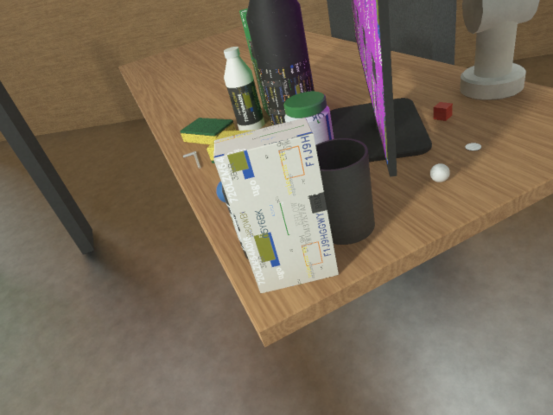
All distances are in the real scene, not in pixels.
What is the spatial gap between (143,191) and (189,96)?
171.4 cm

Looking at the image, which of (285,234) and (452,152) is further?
(452,152)

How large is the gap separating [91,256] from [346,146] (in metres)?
2.09

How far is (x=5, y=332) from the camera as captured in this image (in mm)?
1880

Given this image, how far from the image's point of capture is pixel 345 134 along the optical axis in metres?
0.73

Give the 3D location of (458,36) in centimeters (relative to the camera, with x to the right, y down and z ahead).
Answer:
(141.1, -132.4, 310.9)

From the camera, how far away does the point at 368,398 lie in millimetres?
1268

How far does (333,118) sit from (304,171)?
43.9 cm

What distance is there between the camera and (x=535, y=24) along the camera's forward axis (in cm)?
298.5

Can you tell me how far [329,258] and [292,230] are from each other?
6.1 cm

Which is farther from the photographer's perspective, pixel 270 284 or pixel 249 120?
pixel 249 120

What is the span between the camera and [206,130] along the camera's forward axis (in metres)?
0.84

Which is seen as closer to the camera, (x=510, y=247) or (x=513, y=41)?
(x=513, y=41)

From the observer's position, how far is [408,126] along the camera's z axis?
69.9 centimetres

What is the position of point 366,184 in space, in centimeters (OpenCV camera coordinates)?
(10.6, -2.7, 47.1)

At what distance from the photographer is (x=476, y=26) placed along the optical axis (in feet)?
2.23

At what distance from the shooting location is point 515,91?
28.29 inches
